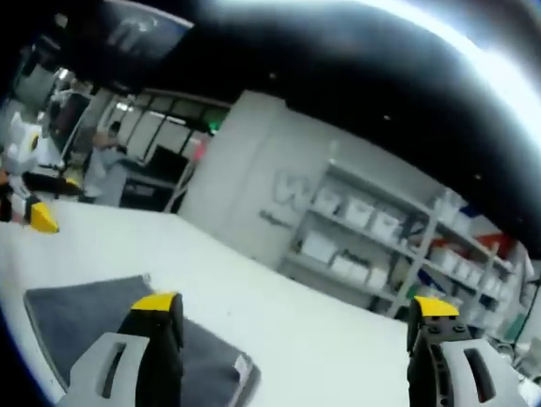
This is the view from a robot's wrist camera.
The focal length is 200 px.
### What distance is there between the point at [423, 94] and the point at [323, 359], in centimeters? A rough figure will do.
It's about 237 cm.

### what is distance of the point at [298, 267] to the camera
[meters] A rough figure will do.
2.54 m.

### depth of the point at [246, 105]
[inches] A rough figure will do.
The camera is 113 in from the point at [246, 105].

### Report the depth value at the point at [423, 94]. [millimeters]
It's 1407 mm away.

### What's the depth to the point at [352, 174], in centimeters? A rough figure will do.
The point at [352, 174] sits about 210 cm away.

